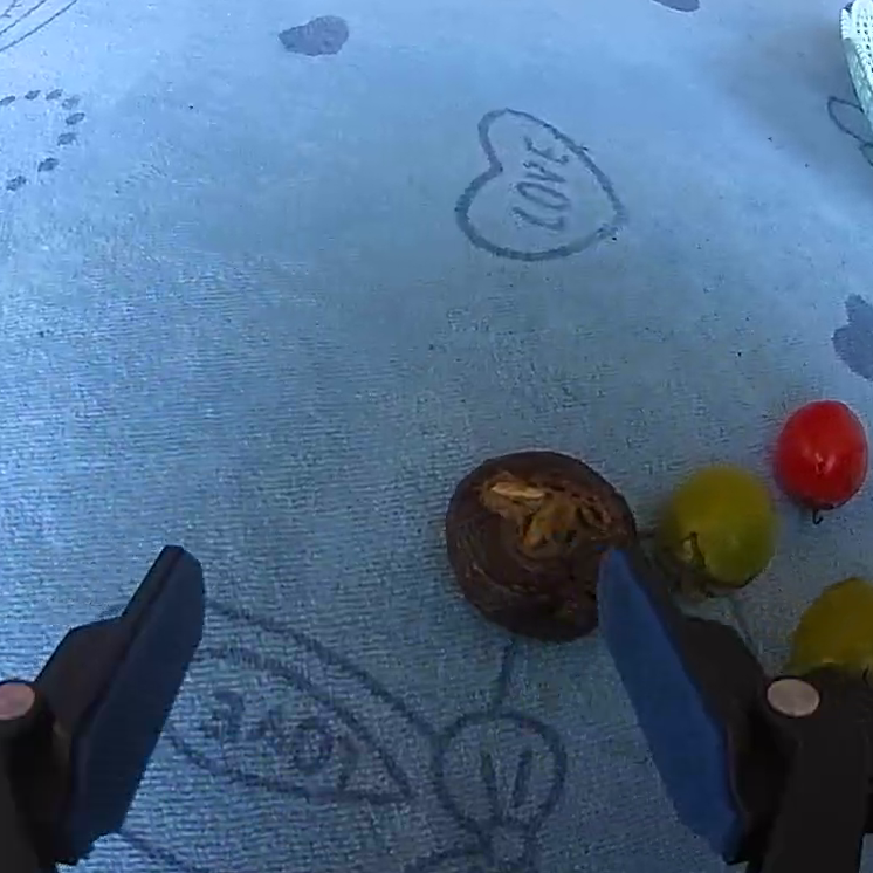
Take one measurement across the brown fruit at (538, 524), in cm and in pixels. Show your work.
True size ≈ 3.8 cm
Edges: (496, 622), (569, 456)
Size in pixels = √((569 − 496)² + (622 − 456)²) = 181 px
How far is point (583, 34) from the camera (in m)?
0.313
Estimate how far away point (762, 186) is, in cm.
25.0
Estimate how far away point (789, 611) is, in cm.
14.9
